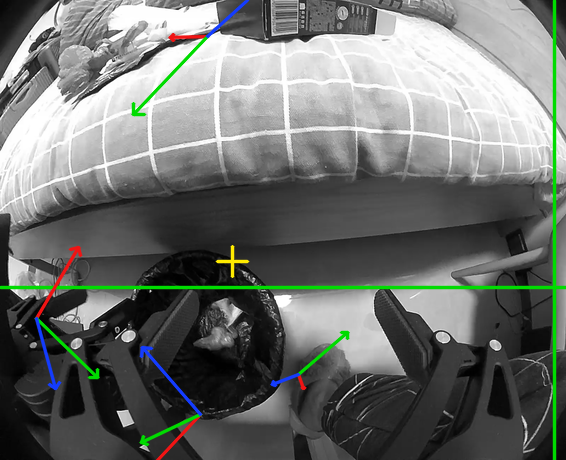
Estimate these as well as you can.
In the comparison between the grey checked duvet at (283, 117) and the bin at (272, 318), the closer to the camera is the grey checked duvet.
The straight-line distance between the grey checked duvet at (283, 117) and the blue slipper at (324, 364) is four hundred ninety-nine millimetres.
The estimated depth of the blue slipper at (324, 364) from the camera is four hundred thirty-four millimetres.
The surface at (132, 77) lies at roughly one hundred sixteen millimetres from the camera.
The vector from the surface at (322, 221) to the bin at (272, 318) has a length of one hundred fifty-four millimetres.
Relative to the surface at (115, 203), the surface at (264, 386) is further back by seventy-four millimetres.
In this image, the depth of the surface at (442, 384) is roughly thirty-eight millimetres.
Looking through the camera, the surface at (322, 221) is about two hundred eighty-two millimetres away.
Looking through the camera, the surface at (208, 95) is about one hundred seventeen millimetres away.
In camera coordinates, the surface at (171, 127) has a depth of one hundred eighteen millimetres.
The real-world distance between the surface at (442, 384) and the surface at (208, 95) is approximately one hundred eighty-two millimetres.
